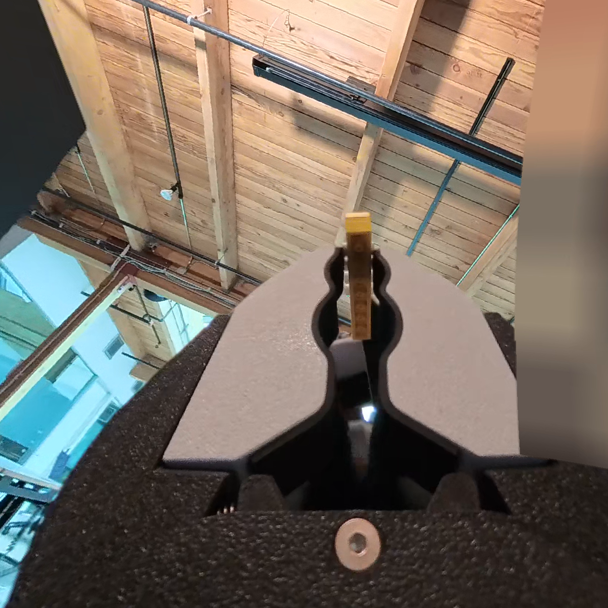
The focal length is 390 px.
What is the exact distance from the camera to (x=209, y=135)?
3153mm

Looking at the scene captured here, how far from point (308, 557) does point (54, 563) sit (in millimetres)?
35

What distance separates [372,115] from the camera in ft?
7.157

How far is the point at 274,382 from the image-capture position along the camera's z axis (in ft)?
0.264

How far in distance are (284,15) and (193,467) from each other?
3020 mm

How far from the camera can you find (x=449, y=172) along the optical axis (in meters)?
2.646

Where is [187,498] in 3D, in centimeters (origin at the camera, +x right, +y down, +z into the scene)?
(-1.7, 2.9, 6.4)

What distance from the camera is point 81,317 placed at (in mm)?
4858

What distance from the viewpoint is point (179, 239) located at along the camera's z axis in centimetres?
516.7

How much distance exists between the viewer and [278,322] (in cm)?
9.5

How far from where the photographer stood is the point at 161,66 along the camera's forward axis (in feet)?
10.421

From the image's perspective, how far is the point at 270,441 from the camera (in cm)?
7.0

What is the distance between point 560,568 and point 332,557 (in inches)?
1.09

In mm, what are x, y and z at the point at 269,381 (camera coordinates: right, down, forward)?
(-6, 15, 81)

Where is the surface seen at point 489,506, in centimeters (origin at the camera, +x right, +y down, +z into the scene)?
(3.0, 3.1, 6.0)
